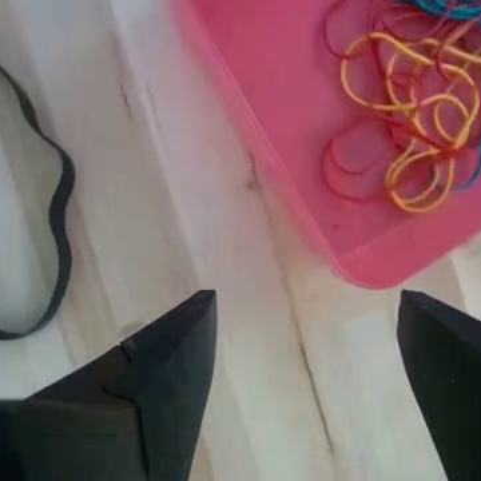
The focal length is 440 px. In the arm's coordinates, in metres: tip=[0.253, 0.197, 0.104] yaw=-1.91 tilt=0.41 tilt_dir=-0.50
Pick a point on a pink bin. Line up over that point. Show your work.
Pink bin: at (254, 39)
Going straight down, the gripper lands at: (279, 286)
Error right in the picture: about -0.013 m
Error up in the picture: about 0.130 m
Picture right, in the arm's axes = (cos(yaw), sin(yaw)) = (cos(-1.91), sin(-1.91)) = (-0.333, -0.943)
Picture up, in the arm's axes = (-sin(yaw), cos(yaw)) = (0.943, -0.333)
Move = error right * picture right + error up * picture up = -0.013 * (-0.333, -0.943) + 0.130 * (0.943, -0.333) = (0.127, -0.031) m
Goal = tip + move = (0.253, 0.197) + (0.127, -0.031) = (0.380, 0.166) m
Distance to move = sqrt(0.127^2 + (-0.031)^2) = 0.131 m
Lined up to begin with (within 0.02 m)? 0.131 >= 0.02, so no
